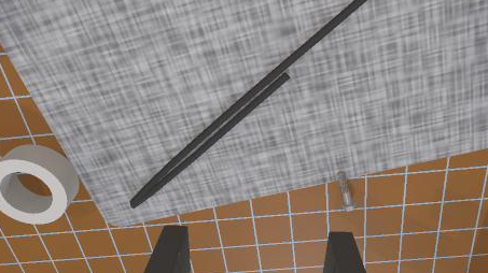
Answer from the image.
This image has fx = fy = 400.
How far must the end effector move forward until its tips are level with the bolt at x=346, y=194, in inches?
Approximately 4.0in.
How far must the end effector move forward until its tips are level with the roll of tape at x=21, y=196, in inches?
Approximately 3.9in.
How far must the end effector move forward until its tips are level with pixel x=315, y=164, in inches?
Approximately 4.3in.
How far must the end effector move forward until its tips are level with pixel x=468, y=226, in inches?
Approximately 4.4in.
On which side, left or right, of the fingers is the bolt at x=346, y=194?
Right, judging by the image.
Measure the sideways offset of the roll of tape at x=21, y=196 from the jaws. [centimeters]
My estimate is 16.0cm left.
